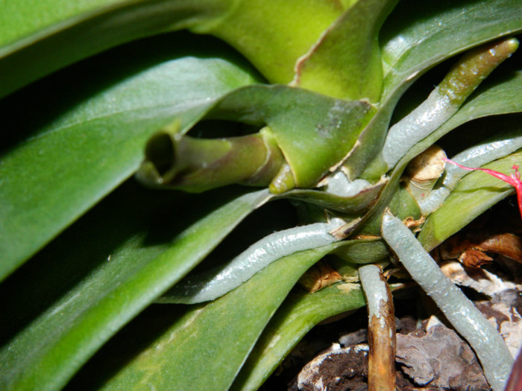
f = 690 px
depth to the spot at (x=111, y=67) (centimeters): 11
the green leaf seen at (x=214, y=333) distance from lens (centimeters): 12
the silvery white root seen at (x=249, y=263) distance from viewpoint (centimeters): 12
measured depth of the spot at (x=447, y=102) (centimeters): 12
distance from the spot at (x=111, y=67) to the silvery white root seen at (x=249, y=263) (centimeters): 4
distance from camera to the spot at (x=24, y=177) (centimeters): 11
